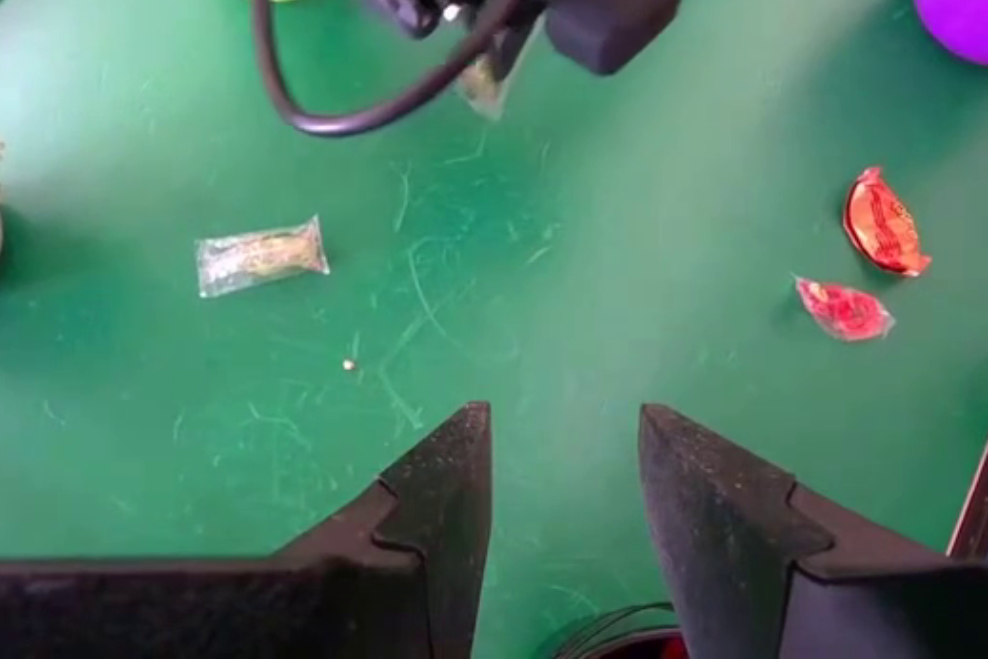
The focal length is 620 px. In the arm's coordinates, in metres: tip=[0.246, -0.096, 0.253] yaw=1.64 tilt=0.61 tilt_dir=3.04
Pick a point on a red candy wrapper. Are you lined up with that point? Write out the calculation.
Red candy wrapper: at (880, 229)
Spot straight below the gripper: (478, 466)
Error right in the picture ~ 0.261 m
Error up in the picture ~ 0.150 m
Picture right, in the arm's axes = (cos(yaw), sin(yaw)) = (cos(1.64), sin(1.64)) = (-0.069, 0.998)
Picture up, in the arm's axes = (-sin(yaw), cos(yaw)) = (-0.998, -0.069)
Move = error right * picture right + error up * picture up = 0.261 * (-0.069, 0.998) + 0.150 * (-0.998, -0.069) = (-0.168, 0.250) m
Target = tip + move = (0.246, -0.096) + (-0.168, 0.250) = (0.078, 0.154) m
Distance to move = sqrt((-0.168)**2 + 0.250**2) = 0.301 m
Lined up (within 0.02 m)? 0.301 >= 0.02, so no
